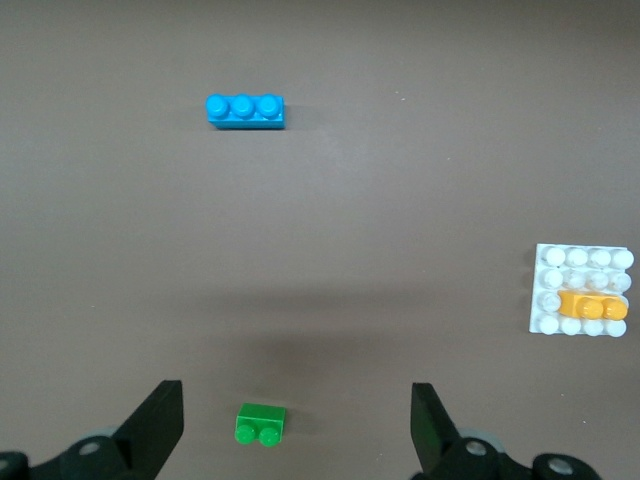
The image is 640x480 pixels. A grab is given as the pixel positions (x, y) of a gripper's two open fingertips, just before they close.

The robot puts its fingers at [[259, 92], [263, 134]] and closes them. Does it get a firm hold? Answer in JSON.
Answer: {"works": true}

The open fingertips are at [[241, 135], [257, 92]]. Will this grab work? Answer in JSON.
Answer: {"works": true}

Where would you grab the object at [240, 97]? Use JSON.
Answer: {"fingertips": [[247, 92], [248, 133]]}

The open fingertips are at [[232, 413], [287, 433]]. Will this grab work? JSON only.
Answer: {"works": true}

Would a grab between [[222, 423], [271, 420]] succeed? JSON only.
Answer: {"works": false, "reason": "finger_hits_object"}

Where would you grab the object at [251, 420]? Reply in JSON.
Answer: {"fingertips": [[261, 449], [262, 398]]}

